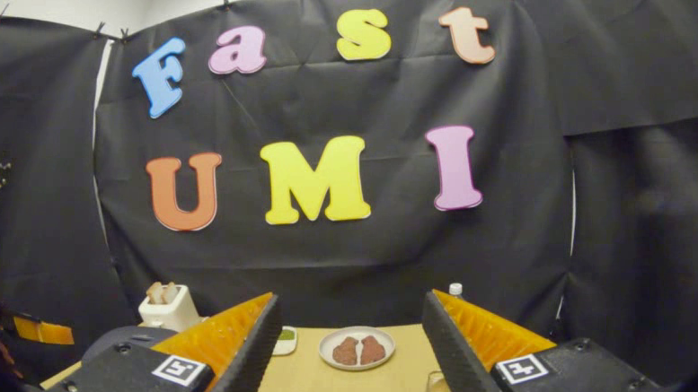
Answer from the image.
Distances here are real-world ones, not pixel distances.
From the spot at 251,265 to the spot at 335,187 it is 43.0cm.
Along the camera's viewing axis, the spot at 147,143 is 83.3cm out.
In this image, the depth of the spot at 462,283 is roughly 91.9cm.
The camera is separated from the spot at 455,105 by 92.4cm.
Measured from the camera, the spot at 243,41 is 89.4cm away.
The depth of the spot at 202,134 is 90.3cm.
